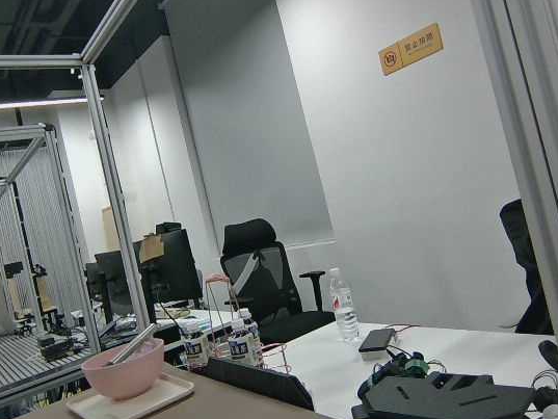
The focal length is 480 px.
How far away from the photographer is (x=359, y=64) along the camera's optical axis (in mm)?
3005

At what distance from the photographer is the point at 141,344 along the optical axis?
4.083 feet

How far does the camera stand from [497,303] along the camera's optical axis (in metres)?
2.599

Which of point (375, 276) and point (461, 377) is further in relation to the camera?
point (375, 276)

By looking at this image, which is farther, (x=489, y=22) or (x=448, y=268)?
(x=448, y=268)

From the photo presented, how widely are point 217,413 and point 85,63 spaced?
3.363 feet

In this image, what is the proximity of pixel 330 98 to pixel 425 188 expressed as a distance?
2.977 feet

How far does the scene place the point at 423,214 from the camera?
284.5cm

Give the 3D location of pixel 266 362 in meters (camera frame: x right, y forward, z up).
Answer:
(-0.039, 1.491, -0.469)

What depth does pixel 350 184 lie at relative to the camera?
323.1 cm

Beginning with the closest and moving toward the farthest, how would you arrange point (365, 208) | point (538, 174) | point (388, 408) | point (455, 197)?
1. point (538, 174)
2. point (388, 408)
3. point (455, 197)
4. point (365, 208)

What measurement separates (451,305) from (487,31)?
2593 mm

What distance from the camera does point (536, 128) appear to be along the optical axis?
44.0 cm

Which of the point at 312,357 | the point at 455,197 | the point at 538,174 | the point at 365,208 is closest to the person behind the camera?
the point at 538,174

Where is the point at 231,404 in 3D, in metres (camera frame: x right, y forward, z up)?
(-0.095, 0.956, -0.385)

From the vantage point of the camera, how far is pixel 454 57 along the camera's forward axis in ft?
8.319

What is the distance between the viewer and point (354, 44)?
3.003m

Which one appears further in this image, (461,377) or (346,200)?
(346,200)

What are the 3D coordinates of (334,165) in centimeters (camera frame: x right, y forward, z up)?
(37.8, 331.6, 30.1)

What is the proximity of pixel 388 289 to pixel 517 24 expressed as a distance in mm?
2847

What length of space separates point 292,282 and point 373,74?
1.548m

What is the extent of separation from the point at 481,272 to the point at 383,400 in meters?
2.087

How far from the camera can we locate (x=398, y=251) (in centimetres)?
303.1
